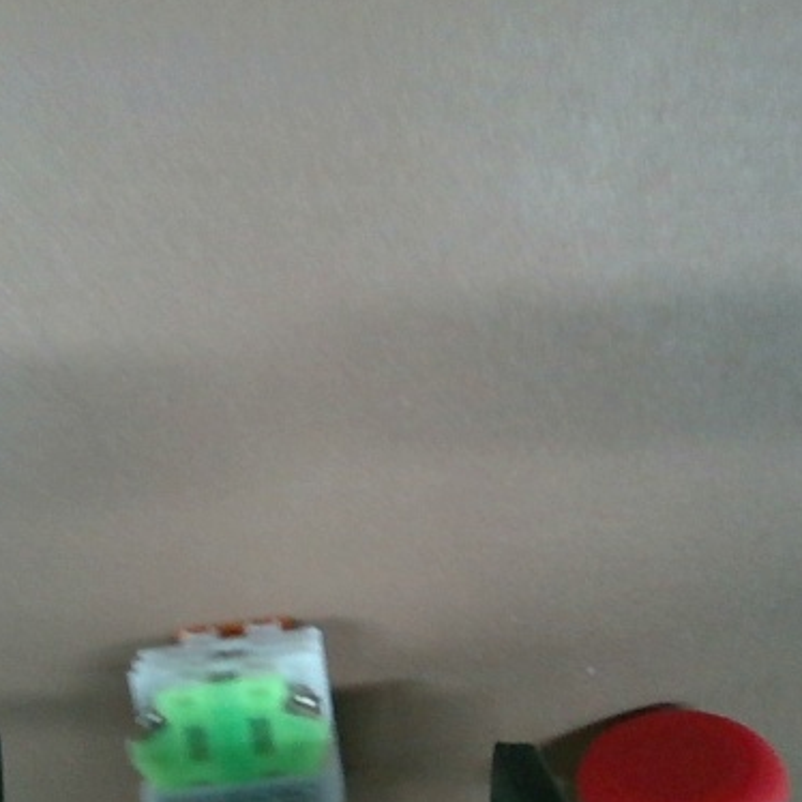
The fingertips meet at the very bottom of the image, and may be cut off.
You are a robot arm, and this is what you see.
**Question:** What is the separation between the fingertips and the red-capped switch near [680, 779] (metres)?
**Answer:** 0.084

